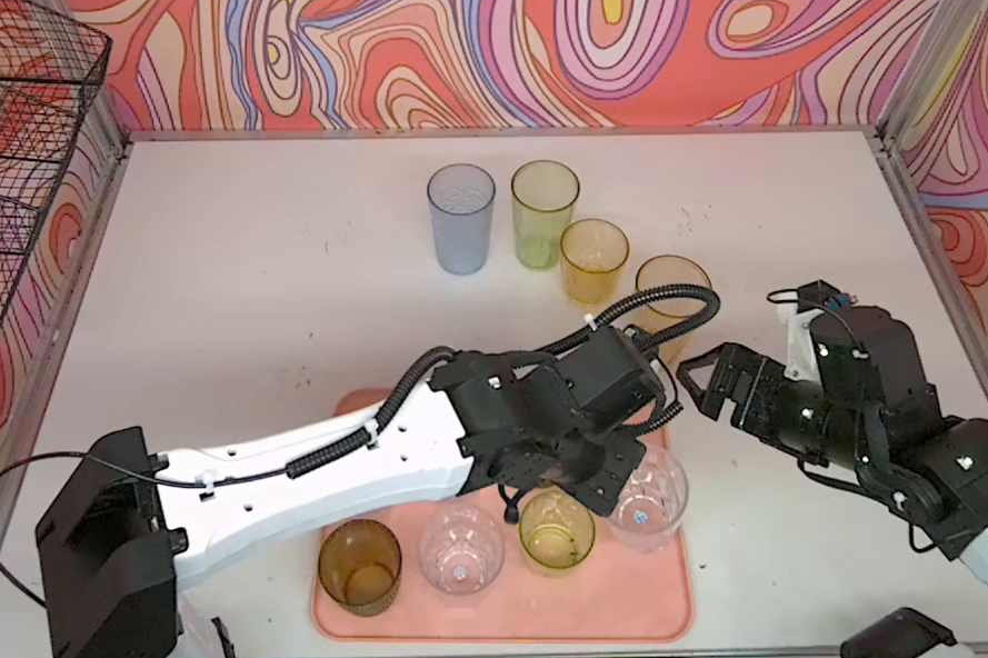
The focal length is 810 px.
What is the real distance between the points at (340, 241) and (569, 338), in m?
0.567
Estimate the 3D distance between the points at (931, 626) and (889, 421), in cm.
24.1
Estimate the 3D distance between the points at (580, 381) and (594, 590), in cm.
37.7
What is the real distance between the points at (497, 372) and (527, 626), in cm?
40.4
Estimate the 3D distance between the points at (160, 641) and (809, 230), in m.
0.943
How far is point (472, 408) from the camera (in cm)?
52.3
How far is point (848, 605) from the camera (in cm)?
82.1
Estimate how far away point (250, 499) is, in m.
0.444
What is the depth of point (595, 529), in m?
0.781
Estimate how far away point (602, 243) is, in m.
1.032
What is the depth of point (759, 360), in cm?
68.2
